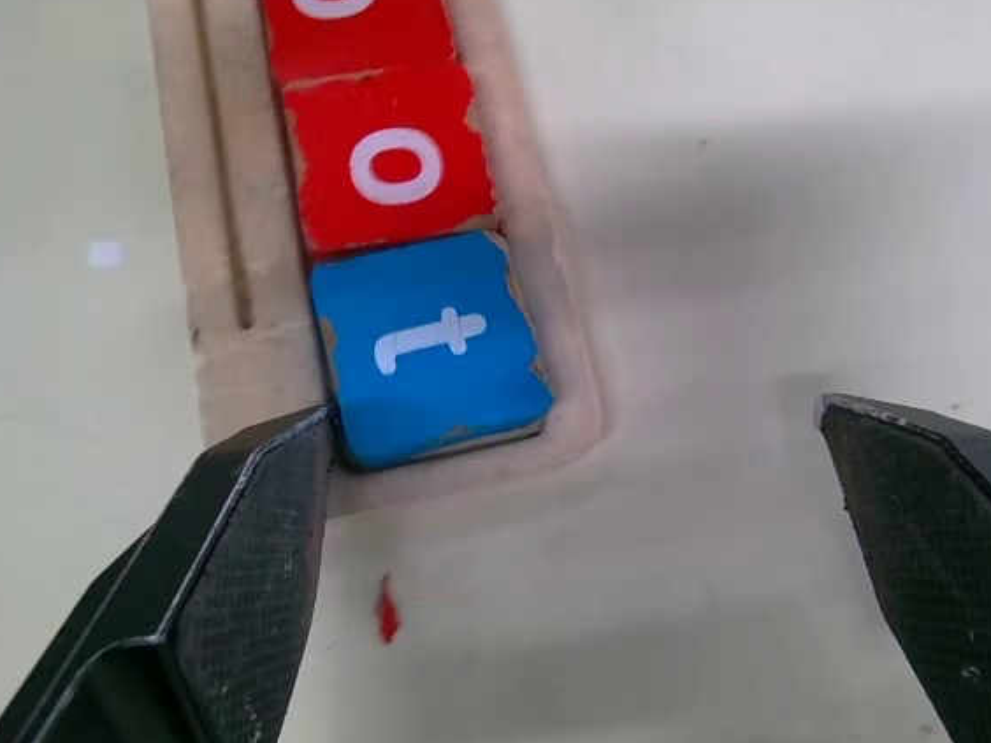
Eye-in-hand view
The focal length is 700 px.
Prompt: What does the blue block located at (431, 350) measure across? [cm]
Response: 3.0

Prompt: How far does the blue block located at (431, 350) lie from the point of view of this shot? [cm]
Response: 10.3

